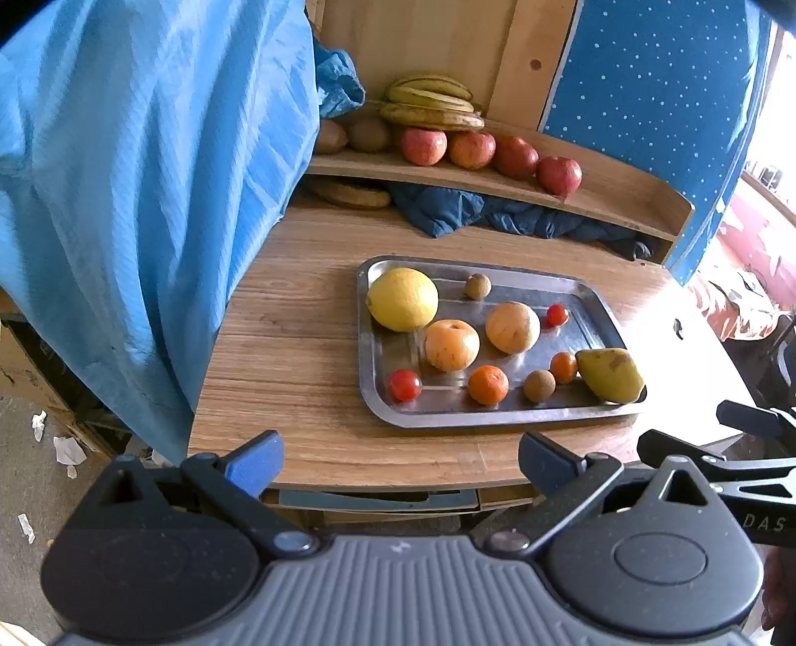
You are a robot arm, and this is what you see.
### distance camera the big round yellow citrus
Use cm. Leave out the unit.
30.4

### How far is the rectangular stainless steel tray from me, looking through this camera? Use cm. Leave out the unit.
27.7

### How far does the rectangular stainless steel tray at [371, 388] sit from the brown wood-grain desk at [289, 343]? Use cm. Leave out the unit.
8.8

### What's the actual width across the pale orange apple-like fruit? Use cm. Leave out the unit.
4.8

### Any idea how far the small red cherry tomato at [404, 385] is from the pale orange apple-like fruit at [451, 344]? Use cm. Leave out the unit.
5.0

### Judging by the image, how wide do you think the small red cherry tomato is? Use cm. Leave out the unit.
2.5

